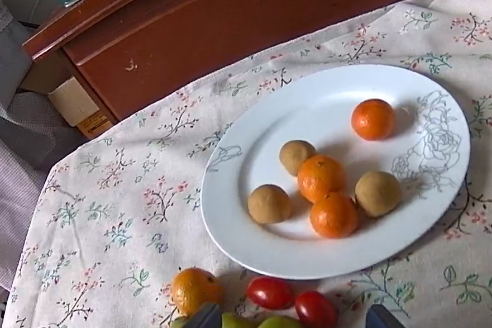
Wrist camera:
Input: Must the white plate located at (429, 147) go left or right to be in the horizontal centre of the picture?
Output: Left
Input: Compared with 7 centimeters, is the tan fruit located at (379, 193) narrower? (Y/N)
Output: Y
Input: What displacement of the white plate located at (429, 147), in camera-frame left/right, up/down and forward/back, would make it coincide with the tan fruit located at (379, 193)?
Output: Left by 4.2 centimeters, down by 3.3 centimeters and back by 2.7 centimeters
